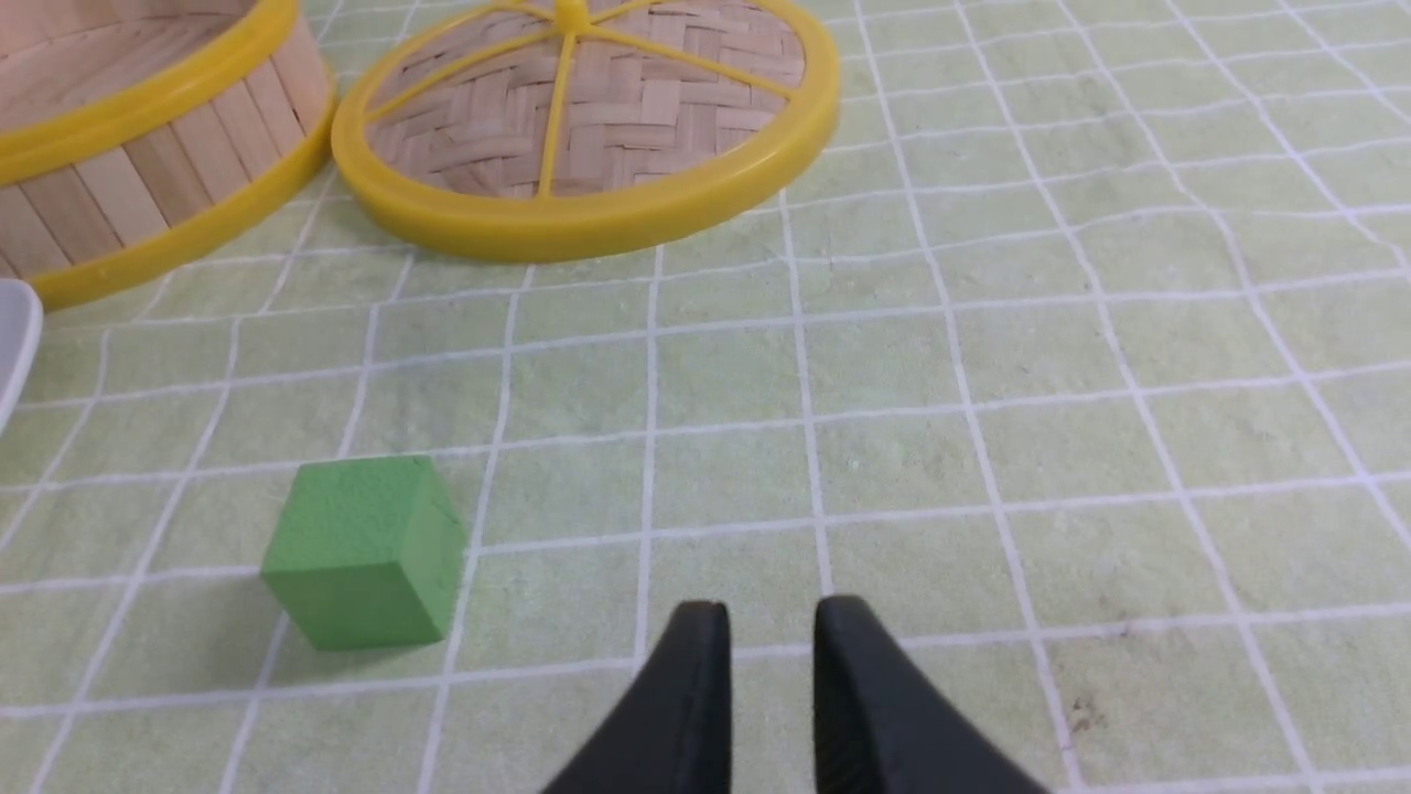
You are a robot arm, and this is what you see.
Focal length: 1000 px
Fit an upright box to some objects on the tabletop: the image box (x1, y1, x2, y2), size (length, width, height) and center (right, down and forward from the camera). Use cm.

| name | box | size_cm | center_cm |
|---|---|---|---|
| green block | [261, 457, 466, 651] | [3.6, 3.4, 3.5] | [-8.4, 4.2, 25.8] |

